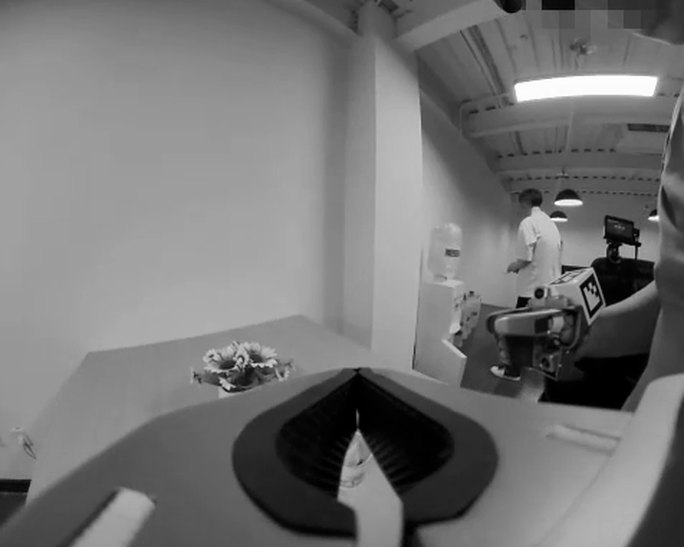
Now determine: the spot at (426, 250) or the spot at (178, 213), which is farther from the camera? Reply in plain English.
Between the spot at (178, 213) and the spot at (426, 250), the one that lies farther from the camera is the spot at (426, 250).
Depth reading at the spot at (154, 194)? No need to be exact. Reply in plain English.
The distance between the camera and the spot at (154, 194) comes out to 0.62 metres.
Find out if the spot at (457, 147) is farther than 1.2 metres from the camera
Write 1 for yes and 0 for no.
1
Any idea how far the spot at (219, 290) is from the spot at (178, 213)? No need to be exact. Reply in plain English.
The straight-line distance between the spot at (219, 290) and the spot at (178, 213) is 0.35 metres.
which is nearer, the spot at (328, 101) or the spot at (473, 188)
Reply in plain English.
Of the spot at (473, 188) and the spot at (328, 101), the one nearer the lens is the spot at (328, 101).
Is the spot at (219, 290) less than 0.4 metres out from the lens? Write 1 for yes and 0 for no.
0
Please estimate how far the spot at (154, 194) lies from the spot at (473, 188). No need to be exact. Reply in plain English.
Taking depth into account, the spot at (154, 194) and the spot at (473, 188) are 3.37 metres apart.
